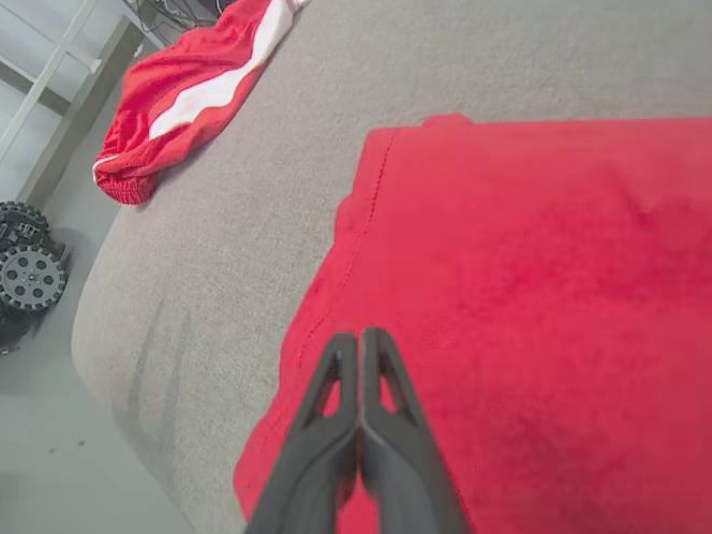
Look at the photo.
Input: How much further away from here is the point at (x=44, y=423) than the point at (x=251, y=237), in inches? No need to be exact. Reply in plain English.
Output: The point at (x=44, y=423) is more remote from the camera than the point at (x=251, y=237) by 40 inches.
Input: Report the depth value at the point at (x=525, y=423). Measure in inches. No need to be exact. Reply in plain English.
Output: Seen from the camera, the point at (x=525, y=423) lies at a depth of 5 inches.
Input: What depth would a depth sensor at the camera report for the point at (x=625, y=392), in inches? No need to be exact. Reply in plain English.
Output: By my estimate, the point at (x=625, y=392) is 5 inches from the camera.
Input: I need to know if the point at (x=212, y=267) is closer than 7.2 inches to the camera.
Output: Nope.
